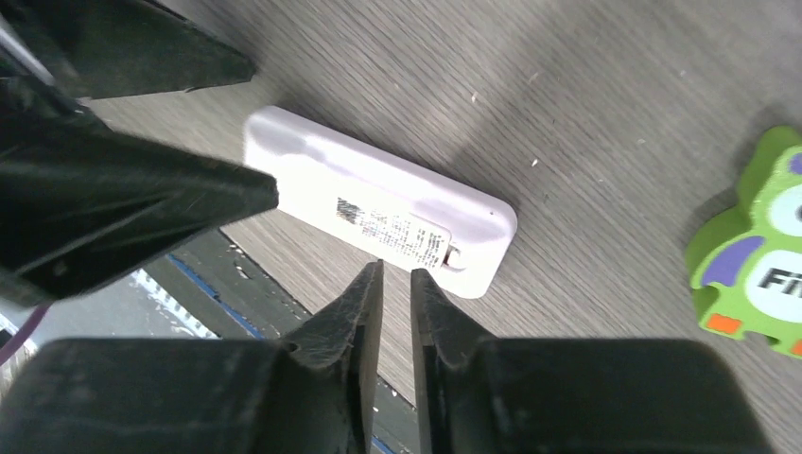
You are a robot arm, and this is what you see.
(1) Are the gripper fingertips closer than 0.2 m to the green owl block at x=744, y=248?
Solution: Yes.
